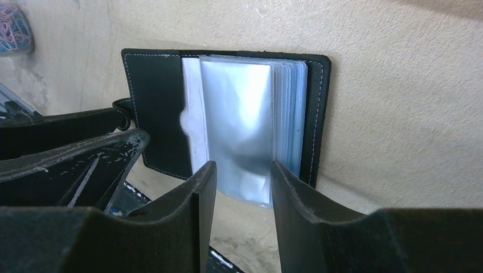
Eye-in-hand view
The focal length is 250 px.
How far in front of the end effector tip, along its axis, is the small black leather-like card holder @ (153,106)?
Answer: 6.4 centimeters
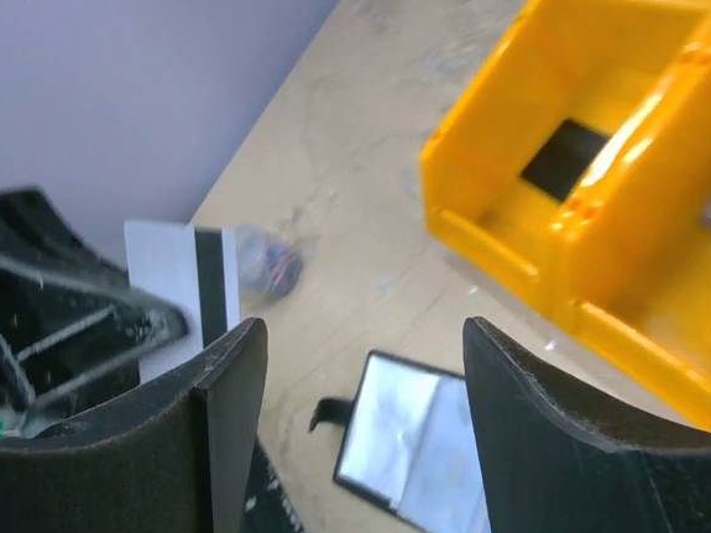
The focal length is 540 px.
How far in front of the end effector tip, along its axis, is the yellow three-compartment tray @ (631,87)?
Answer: 23.2 centimeters
